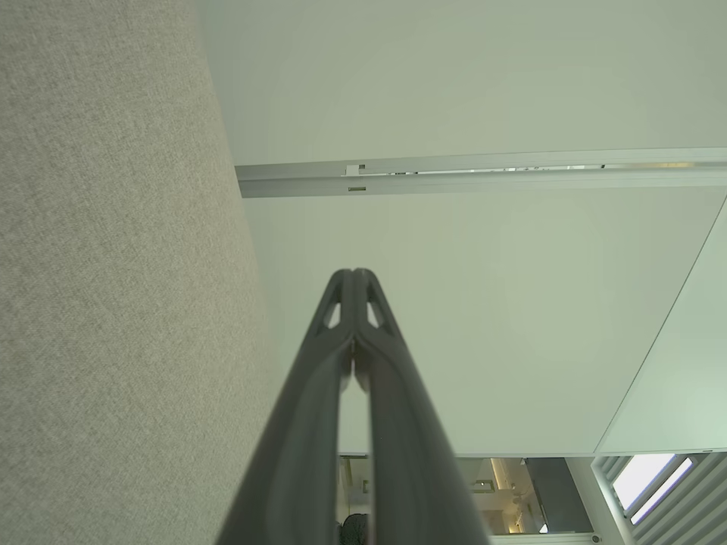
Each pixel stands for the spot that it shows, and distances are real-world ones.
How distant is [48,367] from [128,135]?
133 mm

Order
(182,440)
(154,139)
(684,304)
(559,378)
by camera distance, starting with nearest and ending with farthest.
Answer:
(154,139) < (182,440) < (684,304) < (559,378)

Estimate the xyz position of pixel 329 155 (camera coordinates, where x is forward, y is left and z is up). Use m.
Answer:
(0.665, 0.061, 0.214)

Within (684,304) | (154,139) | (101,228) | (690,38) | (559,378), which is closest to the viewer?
(101,228)

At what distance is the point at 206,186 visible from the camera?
306 mm

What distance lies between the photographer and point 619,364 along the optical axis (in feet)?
2.964

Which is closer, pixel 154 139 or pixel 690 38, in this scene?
pixel 154 139

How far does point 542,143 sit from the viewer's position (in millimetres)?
619

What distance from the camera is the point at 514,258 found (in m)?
0.748

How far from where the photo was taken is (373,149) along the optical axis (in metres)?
0.651

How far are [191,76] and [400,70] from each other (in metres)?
0.387

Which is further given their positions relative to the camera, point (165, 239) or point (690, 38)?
point (690, 38)

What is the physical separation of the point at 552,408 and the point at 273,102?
996mm

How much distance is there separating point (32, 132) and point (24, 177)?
21 millimetres

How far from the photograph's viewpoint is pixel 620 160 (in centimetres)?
62.7

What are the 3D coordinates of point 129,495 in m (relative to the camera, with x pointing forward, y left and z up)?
(0.206, 0.136, -0.130)

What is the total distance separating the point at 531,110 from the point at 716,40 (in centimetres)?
26.5

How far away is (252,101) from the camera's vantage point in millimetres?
618

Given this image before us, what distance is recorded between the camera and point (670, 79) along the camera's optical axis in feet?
1.819

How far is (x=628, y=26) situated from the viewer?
0.519 m

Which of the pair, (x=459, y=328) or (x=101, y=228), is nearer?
(x=101, y=228)

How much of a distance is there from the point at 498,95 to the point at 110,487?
658 millimetres

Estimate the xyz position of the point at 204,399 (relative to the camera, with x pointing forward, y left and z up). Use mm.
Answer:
(297, 129, -104)
